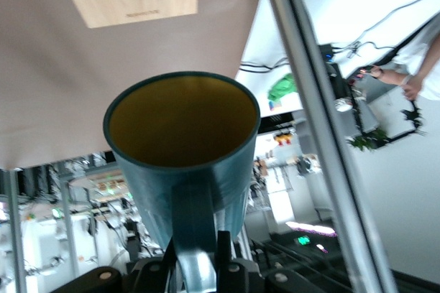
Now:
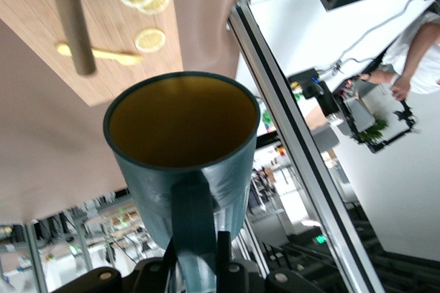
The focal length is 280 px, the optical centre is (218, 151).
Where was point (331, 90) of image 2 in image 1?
[343, 77]
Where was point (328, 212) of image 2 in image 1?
[335, 160]
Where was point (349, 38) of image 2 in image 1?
[374, 14]
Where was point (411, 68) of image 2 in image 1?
[427, 68]
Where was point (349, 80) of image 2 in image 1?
[362, 70]
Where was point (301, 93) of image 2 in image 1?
hidden
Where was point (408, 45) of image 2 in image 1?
[427, 45]
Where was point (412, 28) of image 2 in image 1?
[435, 27]
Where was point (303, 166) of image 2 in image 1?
[315, 108]
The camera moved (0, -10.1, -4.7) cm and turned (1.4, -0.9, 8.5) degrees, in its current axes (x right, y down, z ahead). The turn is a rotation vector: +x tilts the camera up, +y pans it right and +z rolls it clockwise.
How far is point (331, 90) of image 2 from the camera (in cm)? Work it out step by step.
In image 1: (343, 77)
Lens distortion: small
Corrected for the turn = (343, 77) rotated by (-1.4, 0.9, -8.5) degrees = (336, 66)
Shift in y = 66 - 90 = -24 px
Pixels from centre = 66 - 151 = -85 px
Depth = (focal length * move down - pixels from centre * move ahead) / shift = (280 * (-10.1) - (-85) * (-4.7)) / (-24) = (-2828 - 399.5) / (-24) = -3227.5 / (-24) = 134.5 cm
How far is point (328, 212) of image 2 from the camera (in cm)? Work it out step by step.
In image 1: (335, 160)
Lens distortion: small
Corrected for the turn = (335, 160) rotated by (-1.4, 0.9, -8.5) degrees = (341, 149)
Shift in y = 149 - 212 = -63 px
Pixels from centre = 149 - 151 = -2 px
Depth = (focal length * move down - pixels from centre * move ahead) / shift = (280 * (-10.1) - (-2) * (-4.7)) / (-63) = (-2828 - 9.4) / (-63) = -2837.4 / (-63) = 45.0 cm
